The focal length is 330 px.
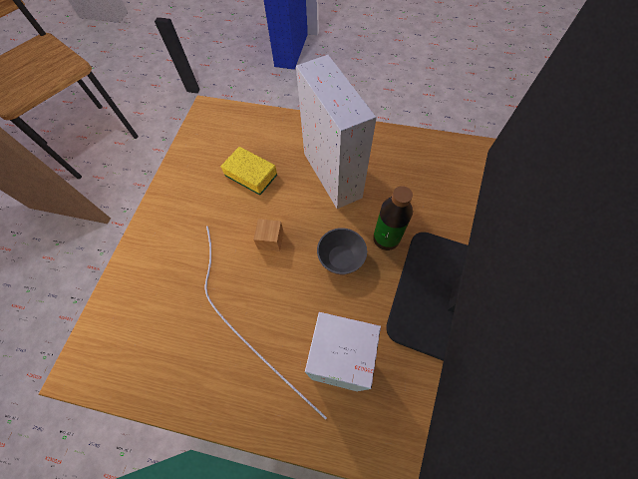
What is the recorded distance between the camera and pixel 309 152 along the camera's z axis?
26.99 inches

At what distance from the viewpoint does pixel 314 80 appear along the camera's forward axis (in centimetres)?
52.1

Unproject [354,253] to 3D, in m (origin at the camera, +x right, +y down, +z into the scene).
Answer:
(0.067, 0.027, 0.621)

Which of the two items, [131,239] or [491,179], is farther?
[131,239]

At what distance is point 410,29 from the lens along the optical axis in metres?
2.319

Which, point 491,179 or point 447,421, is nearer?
point 447,421

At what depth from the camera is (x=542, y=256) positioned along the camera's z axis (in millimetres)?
284

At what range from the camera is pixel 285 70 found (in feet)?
7.103

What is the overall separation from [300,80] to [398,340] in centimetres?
46.4

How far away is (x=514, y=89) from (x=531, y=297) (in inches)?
89.24

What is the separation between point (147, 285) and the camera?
2.001 feet

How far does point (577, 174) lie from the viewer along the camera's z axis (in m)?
0.273

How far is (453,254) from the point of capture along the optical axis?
61.1 centimetres

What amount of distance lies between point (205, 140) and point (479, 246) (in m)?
0.621

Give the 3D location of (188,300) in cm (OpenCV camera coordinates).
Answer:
(-23.6, 11.1, 59.5)

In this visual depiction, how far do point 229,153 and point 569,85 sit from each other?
0.612 metres

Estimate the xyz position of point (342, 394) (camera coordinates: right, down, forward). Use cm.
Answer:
(3.7, 24.7, 52.3)

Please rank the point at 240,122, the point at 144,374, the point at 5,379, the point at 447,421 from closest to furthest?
the point at 447,421, the point at 144,374, the point at 240,122, the point at 5,379

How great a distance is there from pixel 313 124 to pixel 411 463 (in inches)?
22.08

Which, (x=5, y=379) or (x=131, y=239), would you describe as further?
(x=5, y=379)

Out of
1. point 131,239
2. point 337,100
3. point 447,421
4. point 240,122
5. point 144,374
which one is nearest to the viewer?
point 447,421

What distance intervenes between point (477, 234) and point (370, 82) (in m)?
1.878

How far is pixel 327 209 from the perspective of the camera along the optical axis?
67.2 centimetres
